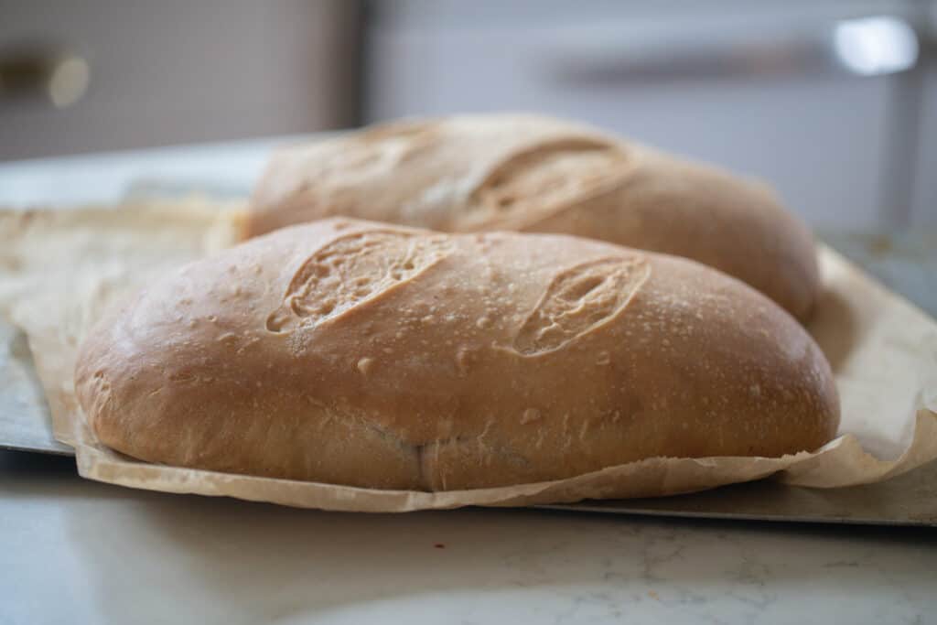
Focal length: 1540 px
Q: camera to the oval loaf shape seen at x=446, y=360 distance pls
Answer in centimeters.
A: 56.7
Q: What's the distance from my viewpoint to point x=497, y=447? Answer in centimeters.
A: 56.1
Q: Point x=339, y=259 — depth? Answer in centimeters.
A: 62.2
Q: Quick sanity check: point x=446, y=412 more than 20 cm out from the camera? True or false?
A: True
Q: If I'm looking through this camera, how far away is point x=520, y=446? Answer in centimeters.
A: 56.0
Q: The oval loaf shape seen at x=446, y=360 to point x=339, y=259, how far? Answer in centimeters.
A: 8.0
